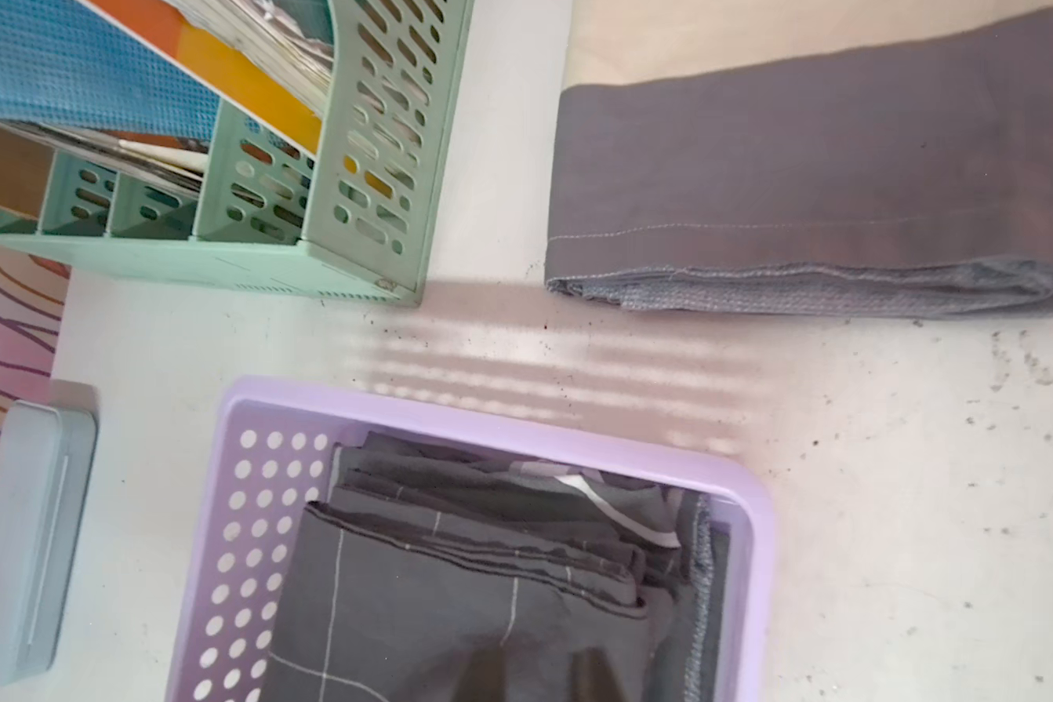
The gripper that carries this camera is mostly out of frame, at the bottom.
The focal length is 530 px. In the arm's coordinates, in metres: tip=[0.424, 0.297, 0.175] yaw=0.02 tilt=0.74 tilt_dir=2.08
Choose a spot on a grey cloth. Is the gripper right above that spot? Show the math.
Grey cloth: pixel (857, 182)
Spot straight below the gripper: (686, 568)
Gap right in the image ≈ 0.075 m
Gap up in the image ≈ 0.148 m
Image right, in the arm's axes = (cos(yaw), sin(yaw)) = (cos(0.02), sin(0.02)) = (1.000, 0.020)
Image up, in the arm's axes = (-sin(yaw), cos(yaw)) = (-0.020, 1.000)
Move = gap right × image right + gap up × image up = 0.075 × (1.000, 0.020) + 0.148 × (-0.020, 1.000) = (0.072, 0.149) m
Target = tip + move = (0.424, 0.297) + (0.072, 0.149) = (0.496, 0.446) m
Distance to move = √(0.072² + 0.149²) = 0.165 m
Lined up (within 0.02 m)? 0.165 ≥ 0.02, so no
